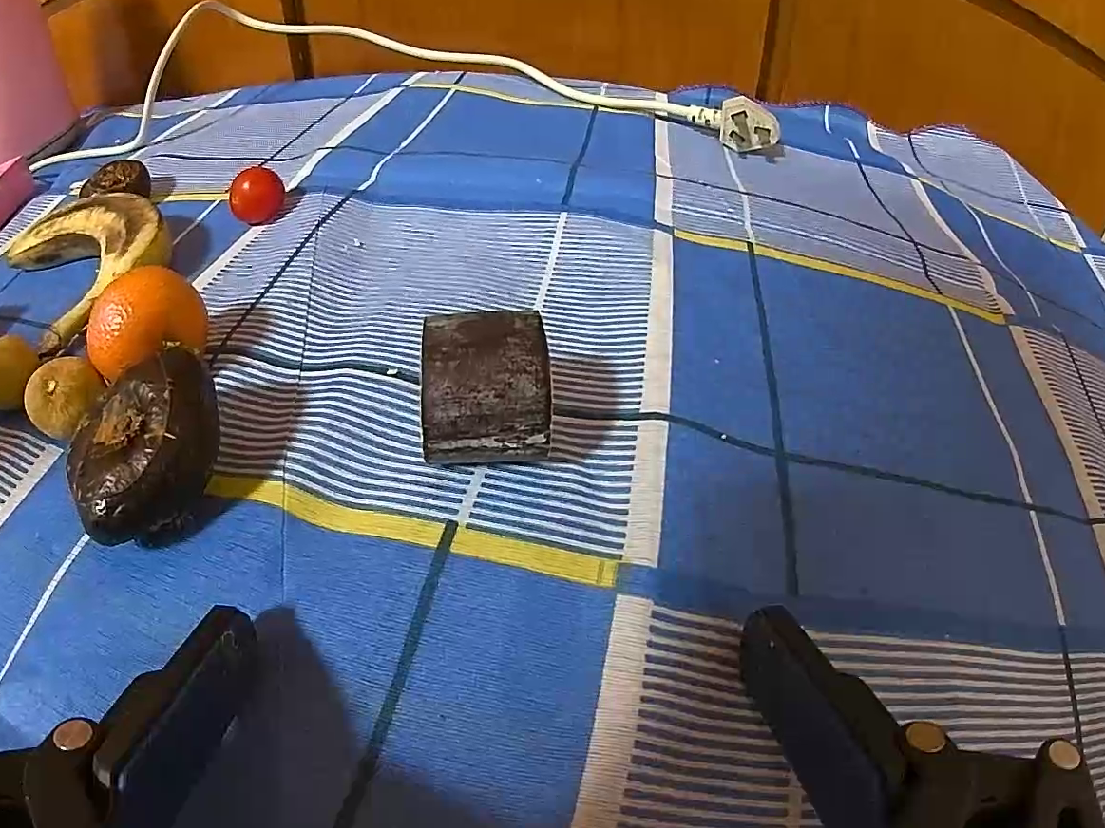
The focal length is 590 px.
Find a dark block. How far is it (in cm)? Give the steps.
Pixel: (486, 381)
Endpoints: (485, 311), (485, 461)
Size in the image = 461 − 311 = 150 px
True size ≈ 3.3 cm
Distance from the camera = focal length × true size / size in the image = 590 × 3.3 / 150 = 13.0 cm
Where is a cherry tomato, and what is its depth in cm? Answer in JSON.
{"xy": [259, 188], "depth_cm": 22.0}
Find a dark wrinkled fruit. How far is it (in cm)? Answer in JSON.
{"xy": [142, 449], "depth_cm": 11.1}
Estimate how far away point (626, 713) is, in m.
0.098
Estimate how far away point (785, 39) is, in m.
0.315
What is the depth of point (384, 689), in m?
0.102
